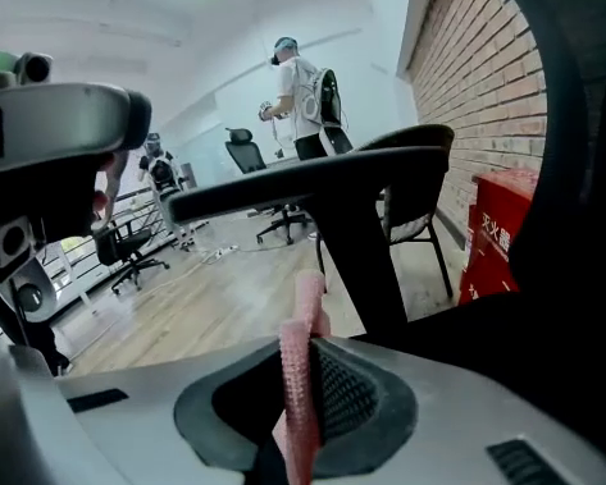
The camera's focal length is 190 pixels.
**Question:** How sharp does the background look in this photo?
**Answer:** The background looks somewhat soft and blurry, without much fine detail.

**Question:** Estimate the extra distance from the camera to the spot at x=200, y=224 compared with the spot at x=228, y=312. Give it in millimetres. A rough figure will do.
**Answer:** Roughly 2537 millimeters farther from the camera.

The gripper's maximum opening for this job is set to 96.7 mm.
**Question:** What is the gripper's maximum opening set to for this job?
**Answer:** 96.7 mm

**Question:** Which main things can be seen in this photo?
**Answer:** Office chairs, people, a red box, a brick wall, a wood-look floor and a pink strip

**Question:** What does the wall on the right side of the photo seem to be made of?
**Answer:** It seems to be made of bricks.

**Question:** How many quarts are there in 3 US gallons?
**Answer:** 12 quarts

